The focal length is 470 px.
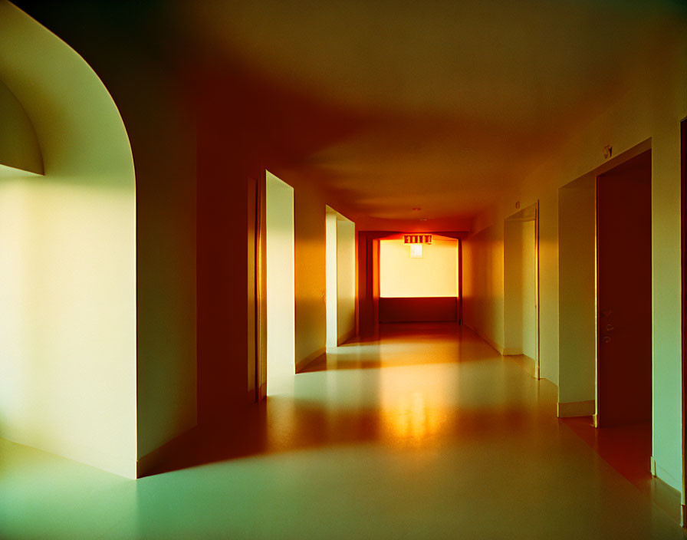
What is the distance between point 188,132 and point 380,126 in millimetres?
1873

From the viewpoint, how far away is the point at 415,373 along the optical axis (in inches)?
276

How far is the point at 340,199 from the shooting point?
31.3 feet

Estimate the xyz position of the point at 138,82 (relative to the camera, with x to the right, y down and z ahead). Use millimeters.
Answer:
(-1407, -1286, 3217)

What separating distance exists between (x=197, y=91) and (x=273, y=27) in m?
1.36

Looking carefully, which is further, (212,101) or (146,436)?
(212,101)

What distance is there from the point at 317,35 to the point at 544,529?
3219mm

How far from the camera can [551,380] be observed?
6.25 meters

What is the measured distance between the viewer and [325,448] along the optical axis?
3977 millimetres

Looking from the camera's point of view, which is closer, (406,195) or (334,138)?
(334,138)

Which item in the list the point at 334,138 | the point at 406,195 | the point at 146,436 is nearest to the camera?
the point at 146,436

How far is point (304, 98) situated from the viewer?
13.1 ft

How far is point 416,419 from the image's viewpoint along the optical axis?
4789mm

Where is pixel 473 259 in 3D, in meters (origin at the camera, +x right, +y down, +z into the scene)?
(3.48, -0.28, 12.56)

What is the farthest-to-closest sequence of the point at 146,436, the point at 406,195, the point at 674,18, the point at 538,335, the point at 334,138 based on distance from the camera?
the point at 406,195 > the point at 538,335 > the point at 334,138 > the point at 146,436 > the point at 674,18

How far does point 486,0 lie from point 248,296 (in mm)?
3663

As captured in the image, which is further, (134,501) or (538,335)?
(538,335)

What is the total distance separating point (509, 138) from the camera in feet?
16.9

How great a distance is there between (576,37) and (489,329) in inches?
314

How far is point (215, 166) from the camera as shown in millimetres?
4398

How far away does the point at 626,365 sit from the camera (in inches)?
175

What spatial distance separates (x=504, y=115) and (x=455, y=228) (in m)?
9.30

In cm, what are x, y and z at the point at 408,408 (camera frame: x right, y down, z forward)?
(71, 153, 517)
